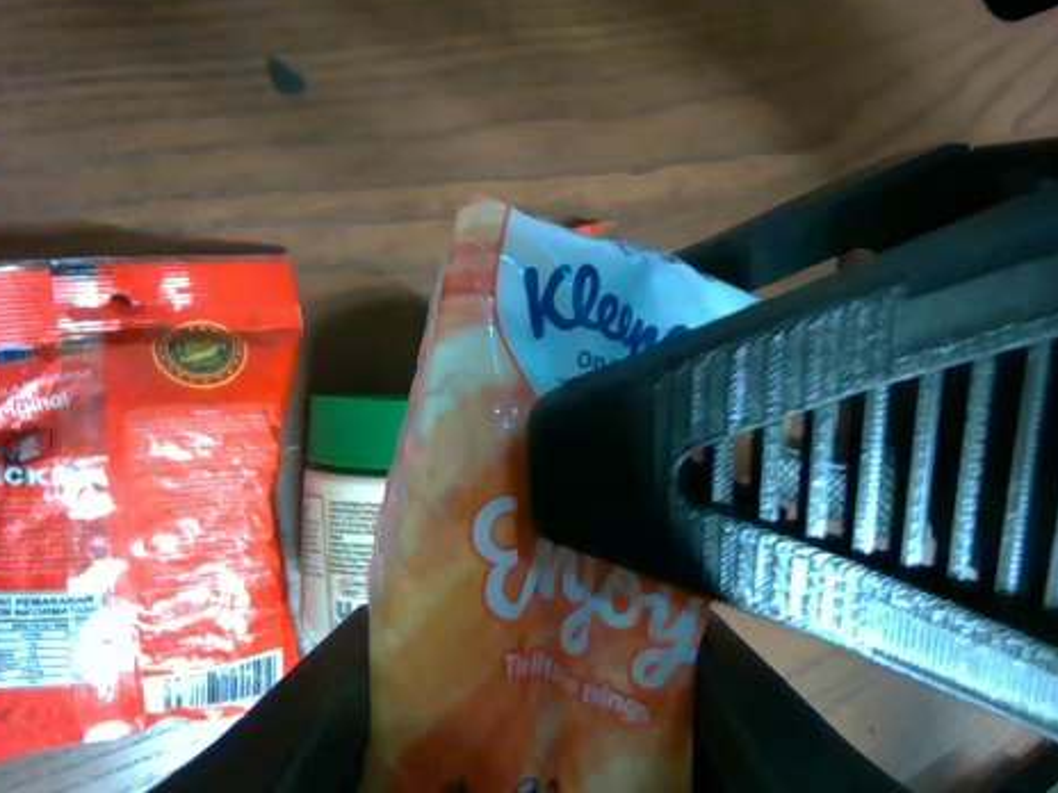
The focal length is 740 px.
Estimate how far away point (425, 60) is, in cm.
29.7
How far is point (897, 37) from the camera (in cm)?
39.8
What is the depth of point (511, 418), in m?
0.079
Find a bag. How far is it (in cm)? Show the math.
Pixel: (115, 361)
Opposite edges: (94, 263), (144, 727)
Size in pixels = sqrt((144 - 94)**2 + (727 - 263)**2) = 467 px
Actual size ~ 15.3 cm
Distance = focal length * actual size / size in pixels = 740 * 15.3 / 467 = 24.2 cm
